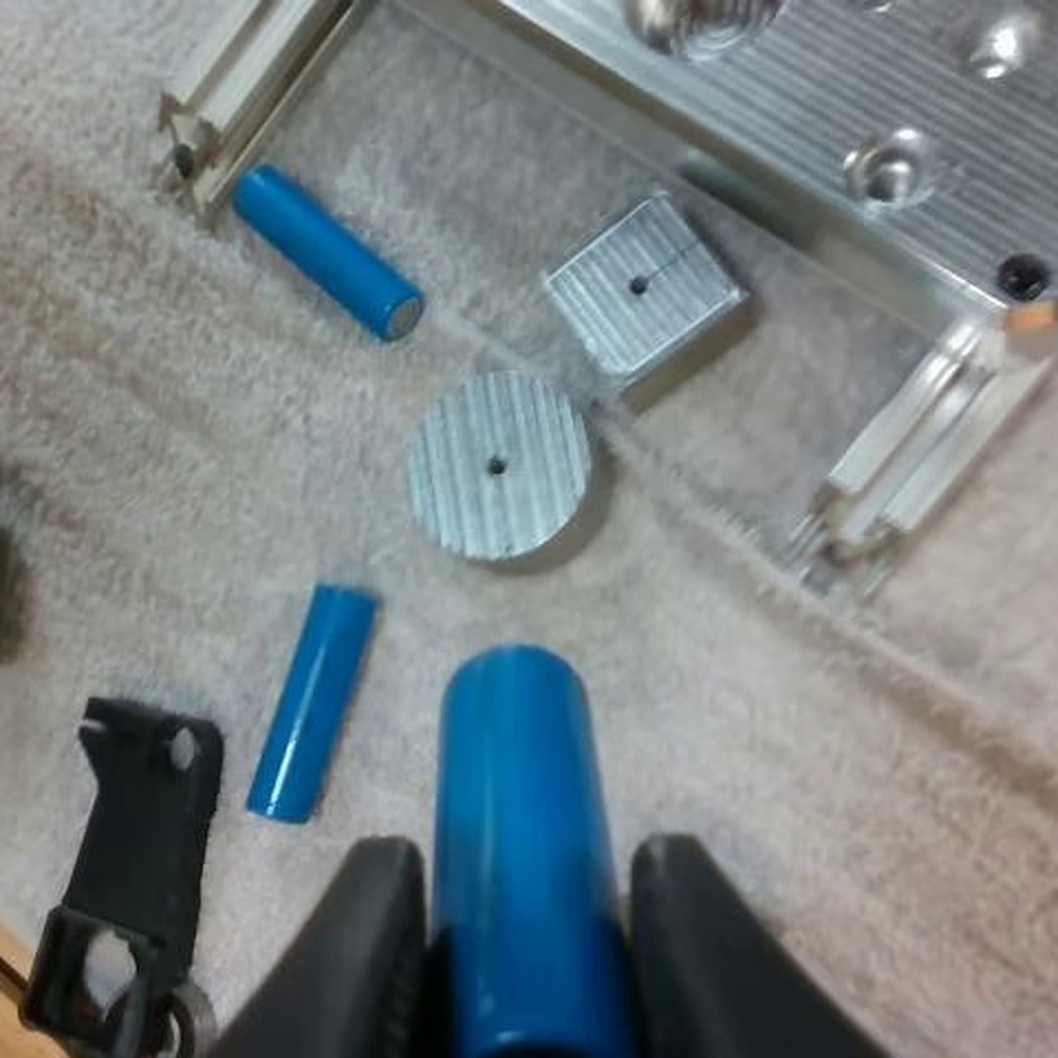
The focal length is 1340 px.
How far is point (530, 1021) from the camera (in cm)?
8.9
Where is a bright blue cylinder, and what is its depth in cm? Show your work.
Location: (331, 651)
Opposite edges: (275, 818), (351, 590)
Span in pixels = sqrt((351 - 275)^2 + (818 - 590)^2) = 240 px
Real span: about 6.4 cm
Depth = focal length * real span / span in pixels = 1340 * 6.4 / 240 = 35.7 cm
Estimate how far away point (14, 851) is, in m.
0.397
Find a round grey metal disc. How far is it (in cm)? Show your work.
Location: (501, 450)
Opposite edges: (502, 373), (502, 560)
Span in pixels = 560 - 373 = 187 px
Real span: about 4.9 cm
Depth = focal length * real span / span in pixels = 1340 * 4.9 / 187 = 35.1 cm
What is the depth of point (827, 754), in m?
0.337
